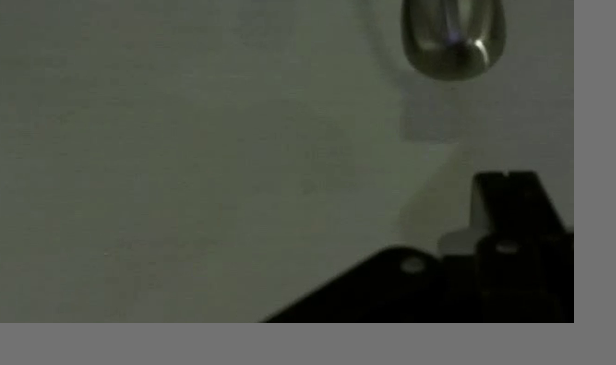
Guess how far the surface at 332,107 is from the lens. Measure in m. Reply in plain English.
Somewhere near 0.337m.

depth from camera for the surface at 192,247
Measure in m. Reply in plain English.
It's about 0.364m away.

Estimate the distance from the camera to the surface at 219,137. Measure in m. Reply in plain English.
Approximately 0.353m.

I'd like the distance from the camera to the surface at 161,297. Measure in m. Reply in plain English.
I'd estimate 0.373m.

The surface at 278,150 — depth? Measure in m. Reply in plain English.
Around 0.347m.

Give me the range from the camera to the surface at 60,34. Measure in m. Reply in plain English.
Roughly 0.368m.

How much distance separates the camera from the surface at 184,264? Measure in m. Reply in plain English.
I'd say 0.367m.

